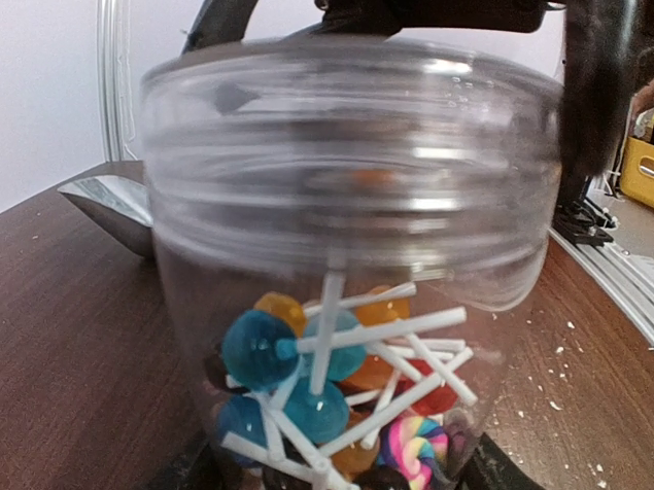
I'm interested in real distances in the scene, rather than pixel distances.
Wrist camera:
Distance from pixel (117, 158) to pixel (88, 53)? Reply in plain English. The straight-line distance between pixel (88, 53) and pixel (117, 158) is 23 cm.
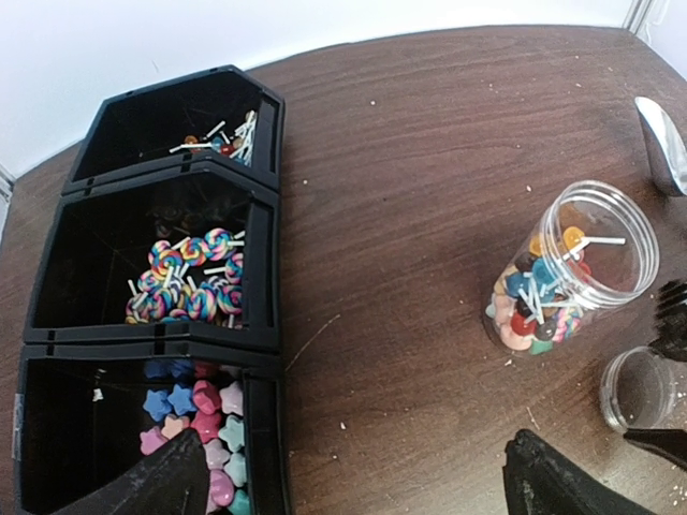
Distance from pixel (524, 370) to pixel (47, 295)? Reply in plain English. The straight-line distance between pixel (47, 295) and pixel (524, 370) is 34 cm.
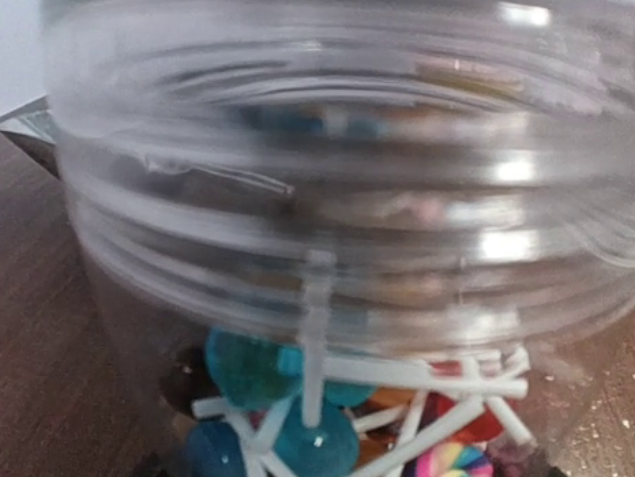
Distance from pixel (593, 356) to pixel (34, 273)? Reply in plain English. The straight-line distance between pixel (34, 273) and pixel (593, 356) is 26 cm.
